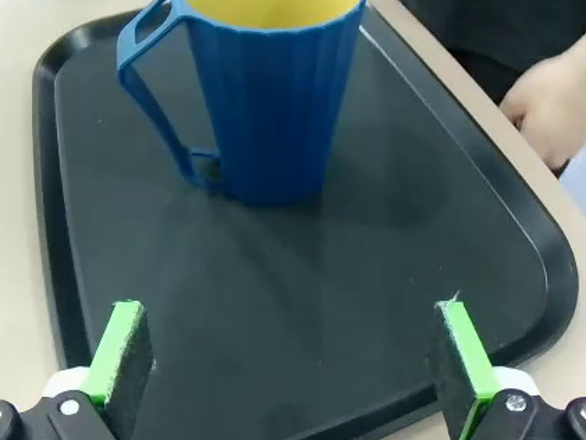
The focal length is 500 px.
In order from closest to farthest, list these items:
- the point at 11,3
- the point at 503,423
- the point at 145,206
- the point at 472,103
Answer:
the point at 503,423
the point at 145,206
the point at 472,103
the point at 11,3

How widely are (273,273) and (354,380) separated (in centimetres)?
6.7

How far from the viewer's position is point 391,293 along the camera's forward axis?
24.8 cm

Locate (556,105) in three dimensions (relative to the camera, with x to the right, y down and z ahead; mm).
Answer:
(213, -91, 362)

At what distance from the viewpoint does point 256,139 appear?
22.8 cm

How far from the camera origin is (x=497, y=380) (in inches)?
3.89

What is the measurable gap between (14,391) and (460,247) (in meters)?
0.243

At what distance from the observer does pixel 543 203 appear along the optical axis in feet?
0.950

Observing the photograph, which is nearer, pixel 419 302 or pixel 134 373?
pixel 134 373

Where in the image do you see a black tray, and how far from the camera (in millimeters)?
[418, 237], 267 millimeters

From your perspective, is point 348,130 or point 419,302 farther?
point 348,130

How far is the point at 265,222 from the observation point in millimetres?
269

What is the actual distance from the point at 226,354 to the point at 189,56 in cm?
22.3

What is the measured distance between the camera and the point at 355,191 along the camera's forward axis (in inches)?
11.14

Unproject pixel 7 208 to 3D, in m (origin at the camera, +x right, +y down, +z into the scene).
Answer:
(-0.172, -0.005, 0.270)

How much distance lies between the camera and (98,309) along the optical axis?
0.772 feet

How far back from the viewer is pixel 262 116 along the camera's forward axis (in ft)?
0.702

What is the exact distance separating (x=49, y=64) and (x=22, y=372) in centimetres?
22.7
